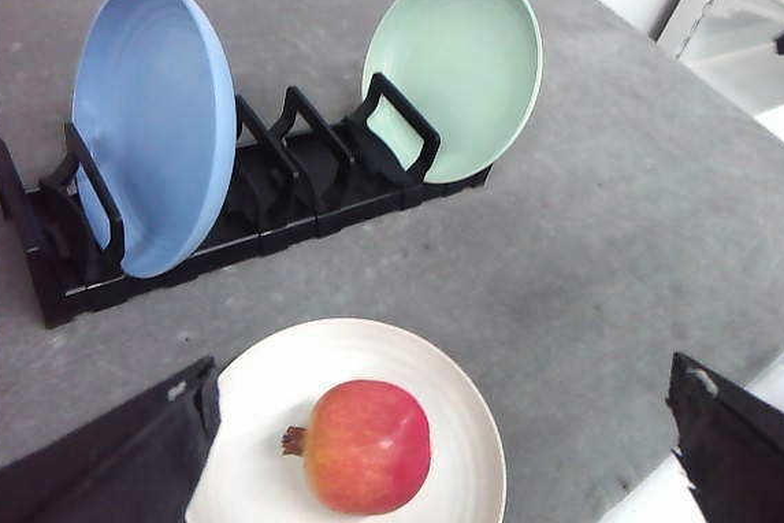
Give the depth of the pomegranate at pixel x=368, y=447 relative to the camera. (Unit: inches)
14.3 inches
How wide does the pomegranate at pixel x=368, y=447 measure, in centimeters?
8.0 centimeters
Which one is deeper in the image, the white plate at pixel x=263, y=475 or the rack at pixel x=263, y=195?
the rack
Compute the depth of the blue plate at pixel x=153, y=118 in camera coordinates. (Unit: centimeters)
46.4 centimeters
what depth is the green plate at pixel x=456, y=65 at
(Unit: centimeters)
60.8 centimeters
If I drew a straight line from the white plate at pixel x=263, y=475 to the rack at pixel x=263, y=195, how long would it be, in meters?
0.232 meters
